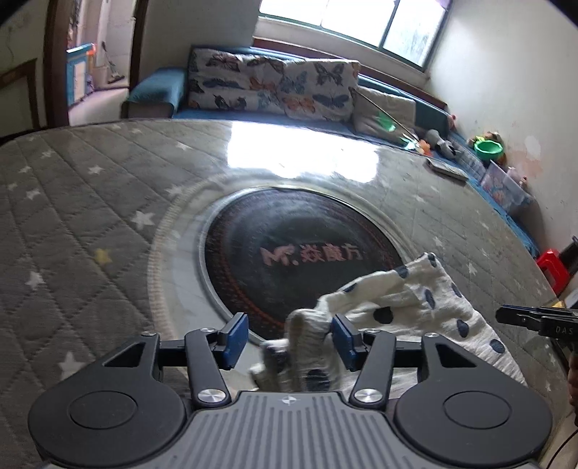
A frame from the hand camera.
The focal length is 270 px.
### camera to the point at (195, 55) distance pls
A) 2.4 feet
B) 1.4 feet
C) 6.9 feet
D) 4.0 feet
D)

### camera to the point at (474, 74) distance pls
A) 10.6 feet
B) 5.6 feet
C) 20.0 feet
B)

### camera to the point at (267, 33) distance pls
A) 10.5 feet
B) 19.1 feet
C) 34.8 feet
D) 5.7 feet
D)

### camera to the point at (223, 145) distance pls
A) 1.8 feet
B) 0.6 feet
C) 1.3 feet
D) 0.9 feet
C)

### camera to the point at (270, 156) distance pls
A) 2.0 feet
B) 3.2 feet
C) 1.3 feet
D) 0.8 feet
C)

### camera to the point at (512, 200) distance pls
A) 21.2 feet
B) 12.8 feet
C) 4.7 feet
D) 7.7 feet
C)

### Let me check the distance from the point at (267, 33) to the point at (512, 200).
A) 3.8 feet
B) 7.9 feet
B)

